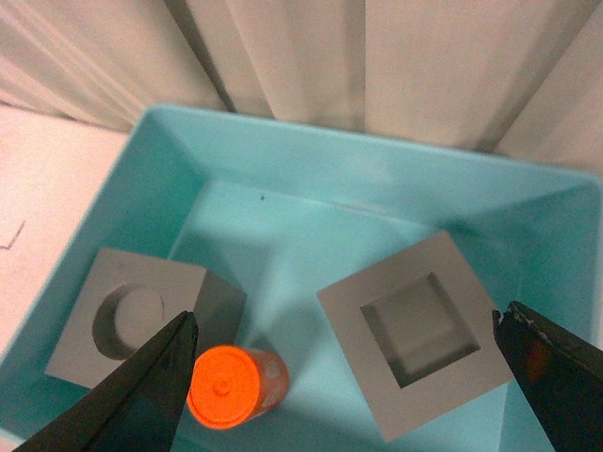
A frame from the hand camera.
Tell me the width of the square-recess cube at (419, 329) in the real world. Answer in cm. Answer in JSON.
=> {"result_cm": 8.8}
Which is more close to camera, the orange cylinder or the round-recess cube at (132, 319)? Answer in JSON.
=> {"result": "orange cylinder"}
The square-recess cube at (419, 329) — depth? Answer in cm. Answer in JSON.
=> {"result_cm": 21.9}
